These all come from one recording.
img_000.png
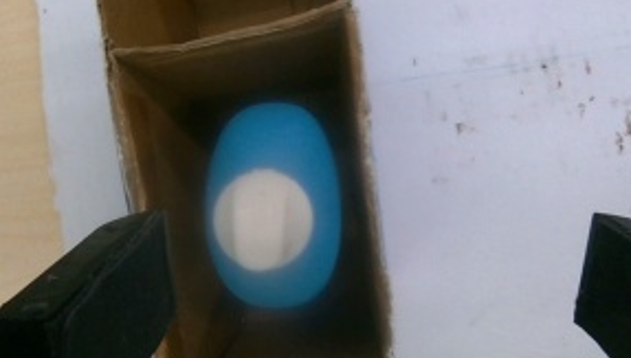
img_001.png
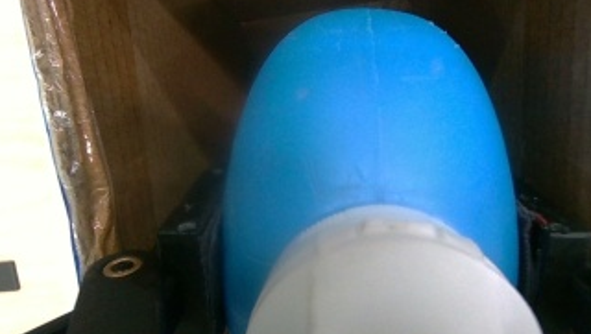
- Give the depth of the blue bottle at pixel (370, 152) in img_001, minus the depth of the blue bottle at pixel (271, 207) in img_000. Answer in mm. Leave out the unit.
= -84
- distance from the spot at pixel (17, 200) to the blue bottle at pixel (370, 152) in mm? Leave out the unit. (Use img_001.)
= 290
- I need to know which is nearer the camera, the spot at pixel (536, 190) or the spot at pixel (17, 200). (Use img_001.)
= spot at pixel (536, 190)
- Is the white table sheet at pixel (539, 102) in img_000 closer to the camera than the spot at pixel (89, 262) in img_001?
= No
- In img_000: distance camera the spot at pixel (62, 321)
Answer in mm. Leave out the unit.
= 61
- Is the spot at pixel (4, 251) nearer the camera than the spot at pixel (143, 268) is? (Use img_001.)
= No
